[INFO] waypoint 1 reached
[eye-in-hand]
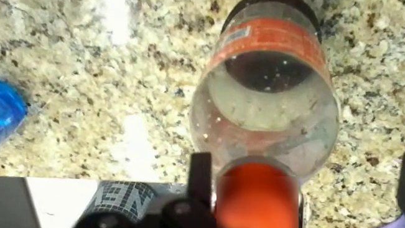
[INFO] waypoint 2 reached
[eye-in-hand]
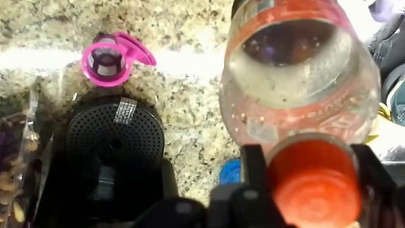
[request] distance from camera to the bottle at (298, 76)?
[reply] approx. 18.9 cm
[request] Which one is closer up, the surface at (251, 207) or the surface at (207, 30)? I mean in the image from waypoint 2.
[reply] the surface at (251, 207)
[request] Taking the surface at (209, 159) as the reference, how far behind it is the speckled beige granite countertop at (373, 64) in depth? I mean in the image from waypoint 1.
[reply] approx. 19.3 cm
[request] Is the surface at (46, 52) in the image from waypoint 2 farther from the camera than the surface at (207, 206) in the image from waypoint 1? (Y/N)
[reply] Y
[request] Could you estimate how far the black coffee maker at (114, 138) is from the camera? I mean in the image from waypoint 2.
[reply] approx. 56.6 cm
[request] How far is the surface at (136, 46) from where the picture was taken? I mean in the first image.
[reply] approx. 37.6 cm
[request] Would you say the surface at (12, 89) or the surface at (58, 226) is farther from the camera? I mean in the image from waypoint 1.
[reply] the surface at (58, 226)
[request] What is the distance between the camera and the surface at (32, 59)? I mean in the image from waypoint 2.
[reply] approx. 53.2 cm
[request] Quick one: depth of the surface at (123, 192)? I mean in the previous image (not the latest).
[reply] approx. 60.4 cm
